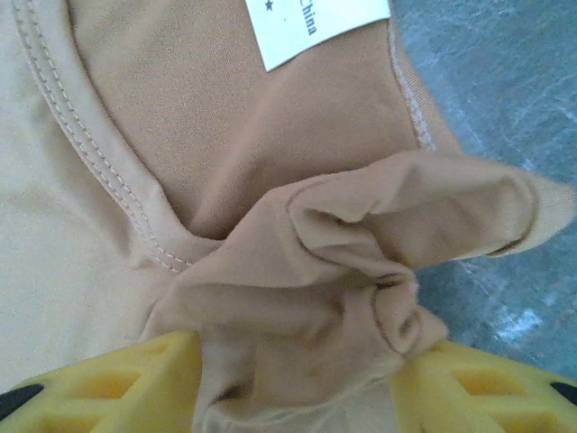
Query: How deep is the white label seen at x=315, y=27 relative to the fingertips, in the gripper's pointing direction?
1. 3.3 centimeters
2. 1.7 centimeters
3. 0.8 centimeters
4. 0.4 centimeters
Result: 1.
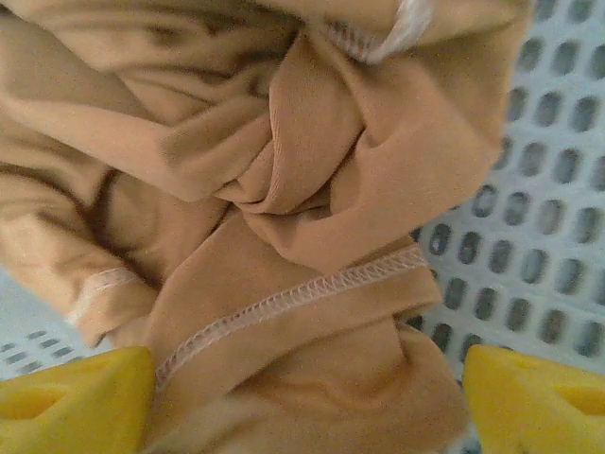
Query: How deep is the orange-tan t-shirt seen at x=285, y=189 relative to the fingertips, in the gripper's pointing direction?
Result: 1.6 centimeters.
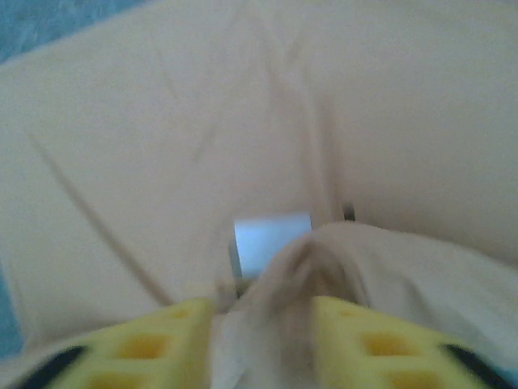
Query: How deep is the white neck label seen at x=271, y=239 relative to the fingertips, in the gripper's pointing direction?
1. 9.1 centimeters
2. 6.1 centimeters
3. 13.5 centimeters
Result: 3.
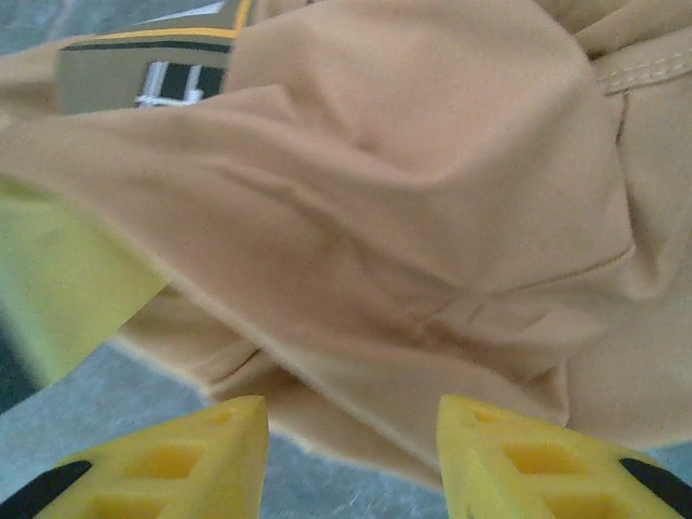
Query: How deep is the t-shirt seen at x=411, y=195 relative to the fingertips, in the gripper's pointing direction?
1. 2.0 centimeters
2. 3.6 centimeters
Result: 2.
